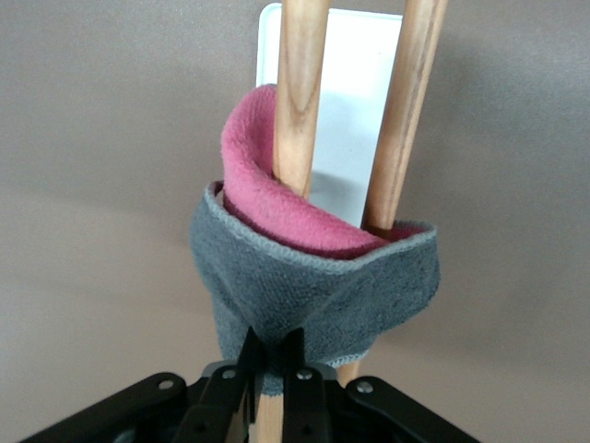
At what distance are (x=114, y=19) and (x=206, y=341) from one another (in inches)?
10.82

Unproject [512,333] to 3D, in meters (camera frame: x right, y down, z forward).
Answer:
(0.191, 0.097, 0.316)

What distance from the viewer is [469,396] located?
0.353 m

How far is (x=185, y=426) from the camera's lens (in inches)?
3.43

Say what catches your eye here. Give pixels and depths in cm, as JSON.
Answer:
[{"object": "cloth", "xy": [313, 276], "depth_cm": 12.6}]

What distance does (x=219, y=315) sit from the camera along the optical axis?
159mm

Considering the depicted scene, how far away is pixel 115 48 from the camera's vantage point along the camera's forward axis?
0.782 ft

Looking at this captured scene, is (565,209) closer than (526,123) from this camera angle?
No

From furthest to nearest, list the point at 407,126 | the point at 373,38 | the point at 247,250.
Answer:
the point at 373,38, the point at 407,126, the point at 247,250

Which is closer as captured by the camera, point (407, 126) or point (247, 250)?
point (247, 250)

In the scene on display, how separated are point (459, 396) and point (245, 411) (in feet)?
1.044

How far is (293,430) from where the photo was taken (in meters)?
0.086

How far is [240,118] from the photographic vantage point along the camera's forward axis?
0.140 m

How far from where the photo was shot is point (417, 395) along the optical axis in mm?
359

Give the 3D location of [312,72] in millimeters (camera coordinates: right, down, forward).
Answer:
(5, -51, 119)

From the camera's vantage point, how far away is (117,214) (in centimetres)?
29.4

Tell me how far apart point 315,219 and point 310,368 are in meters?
0.052

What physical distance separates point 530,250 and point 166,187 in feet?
0.956
